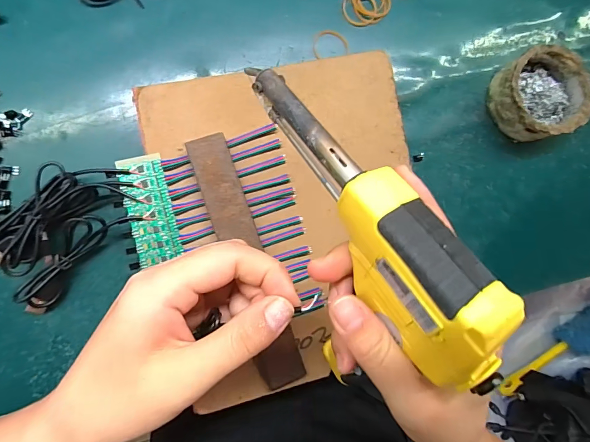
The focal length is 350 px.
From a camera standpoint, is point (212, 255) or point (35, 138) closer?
point (212, 255)

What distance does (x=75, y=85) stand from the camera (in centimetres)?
29.1

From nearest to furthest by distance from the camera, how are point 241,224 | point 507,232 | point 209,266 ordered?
point 209,266
point 241,224
point 507,232

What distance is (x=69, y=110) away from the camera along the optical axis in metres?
0.292

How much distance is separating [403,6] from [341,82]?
0.115 meters

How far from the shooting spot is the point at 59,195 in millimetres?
271

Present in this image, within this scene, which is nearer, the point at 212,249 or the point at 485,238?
the point at 212,249

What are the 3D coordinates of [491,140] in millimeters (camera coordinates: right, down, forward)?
(193, -80, 336)

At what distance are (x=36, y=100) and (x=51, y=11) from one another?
7.4 centimetres

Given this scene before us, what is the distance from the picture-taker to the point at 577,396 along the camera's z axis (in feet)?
2.296

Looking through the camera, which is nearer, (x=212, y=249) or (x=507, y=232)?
(x=212, y=249)

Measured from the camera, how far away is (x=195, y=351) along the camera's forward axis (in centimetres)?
15.8

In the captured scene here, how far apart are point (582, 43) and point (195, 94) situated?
1.349 ft

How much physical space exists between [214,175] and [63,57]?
0.163m

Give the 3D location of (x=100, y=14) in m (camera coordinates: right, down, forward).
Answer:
(-0.162, -0.173, 0.291)

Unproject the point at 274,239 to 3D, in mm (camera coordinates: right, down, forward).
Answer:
(-16, 14, 286)

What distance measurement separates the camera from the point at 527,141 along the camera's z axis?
337 mm

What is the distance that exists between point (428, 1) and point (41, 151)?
372 mm

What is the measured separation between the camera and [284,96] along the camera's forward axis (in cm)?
18.1

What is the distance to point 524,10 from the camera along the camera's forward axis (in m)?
0.346

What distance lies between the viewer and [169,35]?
295 millimetres

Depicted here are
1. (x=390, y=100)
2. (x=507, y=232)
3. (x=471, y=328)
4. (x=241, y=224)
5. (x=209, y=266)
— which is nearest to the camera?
(x=471, y=328)

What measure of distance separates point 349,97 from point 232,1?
0.439 feet
